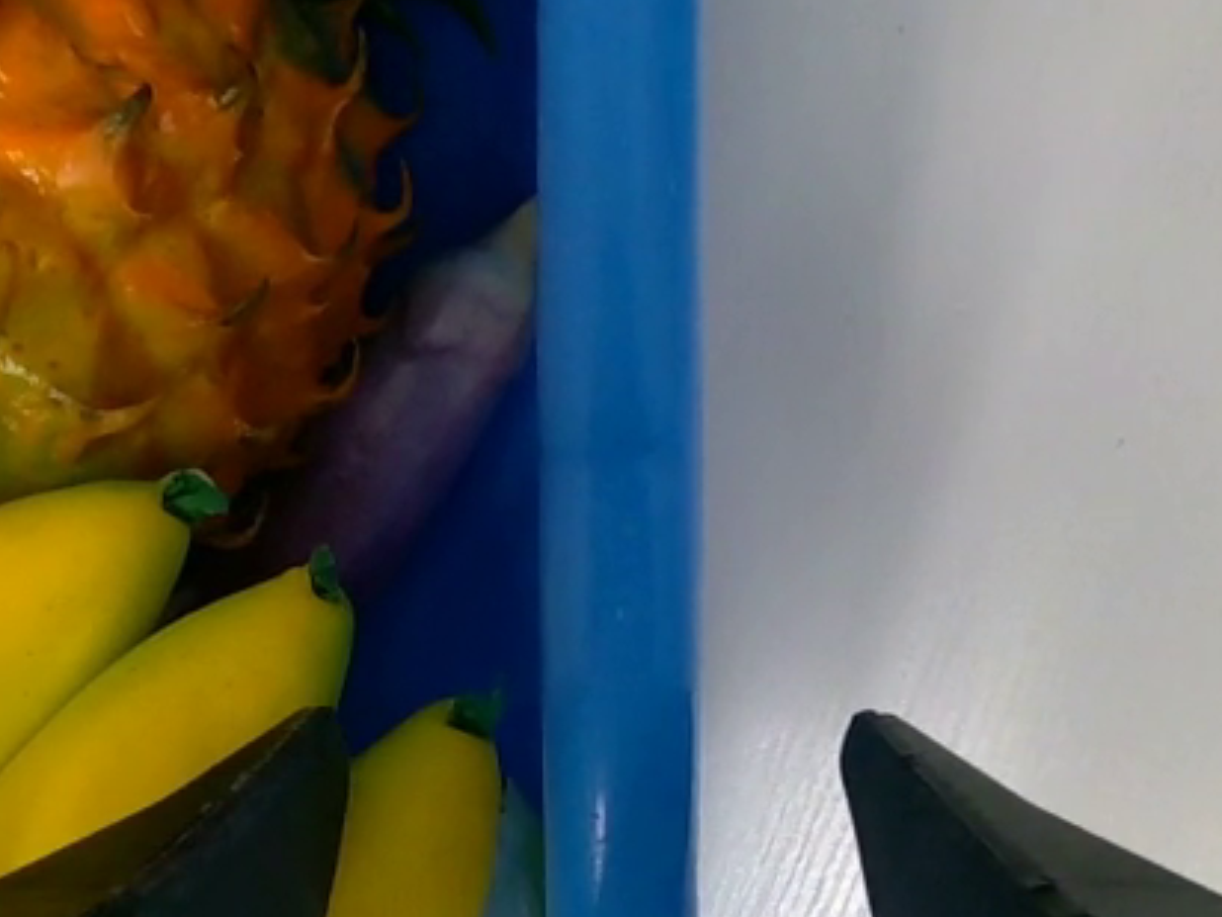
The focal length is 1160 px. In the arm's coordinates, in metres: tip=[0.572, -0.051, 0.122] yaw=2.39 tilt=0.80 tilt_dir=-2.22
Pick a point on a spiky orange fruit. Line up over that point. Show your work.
Spiky orange fruit: at (25, 218)
Going straight down, the gripper lands at: (603, 748)
Offset right in the image ≈ -0.073 m
Offset up in the image ≈ 0.066 m
Image right, in the arm's axes = (cos(yaw), sin(yaw)) = (cos(2.39), sin(2.39)) = (-0.731, 0.683)
Image up, in the arm's axes = (-sin(yaw), cos(yaw)) = (-0.683, -0.731)
Move = offset right · image right + offset up · image up = -0.073 · (-0.731, 0.683) + 0.066 · (-0.683, -0.731) = (0.008, -0.098) m
New position = tip + move = (0.572, -0.051) + (0.008, -0.098) = (0.580, -0.149) m
Length of the move = √(0.008² + (-0.098)²) = 0.098 m
Already lined up (within 0.02 m)? 0.098 ≥ 0.02, so no
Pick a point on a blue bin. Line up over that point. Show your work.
Blue bin: at (603, 520)
Going straight down, the gripper lands at: (603, 748)
Offset right in the image ≈ 0.002 m
Offset up in the image ≈ 0.029 m
Image right, in the arm's axes = (cos(yaw), sin(yaw)) = (cos(2.39), sin(2.39)) = (-0.731, 0.683)
Image up, in the arm's axes = (-sin(yaw), cos(yaw)) = (-0.683, -0.731)
Move = offset right · image right + offset up · image up = 0.002 · (-0.731, 0.683) + 0.029 · (-0.683, -0.731) = (-0.021, -0.020) m
New position = tip + move = (0.572, -0.051) + (-0.021, -0.020) = (0.551, -0.071) m
Length of the move = √((-0.021)² + (-0.020)²) = 0.029 m
Already lined up (within 0.02 m)? 0.029 ≥ 0.02, so no
